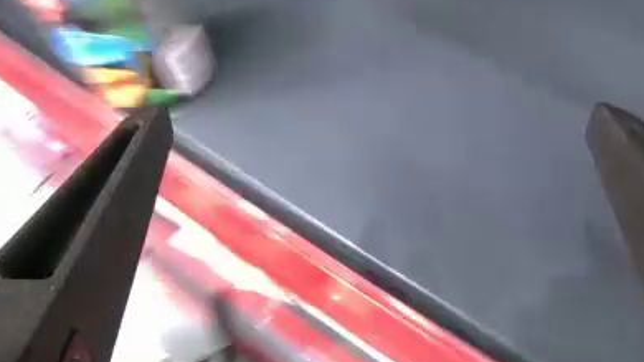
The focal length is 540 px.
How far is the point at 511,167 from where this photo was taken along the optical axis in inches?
10.80

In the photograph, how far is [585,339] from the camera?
9.26 inches

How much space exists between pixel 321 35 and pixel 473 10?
0.095 m

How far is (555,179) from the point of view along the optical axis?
10.64 inches

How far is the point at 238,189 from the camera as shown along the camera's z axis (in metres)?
0.278

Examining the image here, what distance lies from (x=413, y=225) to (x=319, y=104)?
8.5 cm

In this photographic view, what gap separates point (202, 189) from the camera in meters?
0.284

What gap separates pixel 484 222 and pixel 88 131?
22.2cm

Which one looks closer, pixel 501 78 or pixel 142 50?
pixel 142 50

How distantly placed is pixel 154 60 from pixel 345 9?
0.422 ft

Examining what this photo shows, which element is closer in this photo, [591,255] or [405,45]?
[591,255]

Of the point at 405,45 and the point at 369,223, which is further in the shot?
the point at 405,45

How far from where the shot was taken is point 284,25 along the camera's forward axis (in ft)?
1.063

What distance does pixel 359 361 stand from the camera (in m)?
0.254

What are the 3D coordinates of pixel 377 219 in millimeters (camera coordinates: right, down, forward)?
(27, 18, 264)

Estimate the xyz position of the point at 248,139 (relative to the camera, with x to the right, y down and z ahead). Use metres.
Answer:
(-0.039, -0.022, 0.288)

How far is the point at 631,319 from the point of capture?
23.8 centimetres

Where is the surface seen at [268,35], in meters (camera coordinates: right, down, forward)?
(-0.032, -0.087, 0.321)

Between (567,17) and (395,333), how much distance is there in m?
0.215

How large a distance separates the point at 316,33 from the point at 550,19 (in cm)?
14.3

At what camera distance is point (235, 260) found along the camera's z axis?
0.909 ft
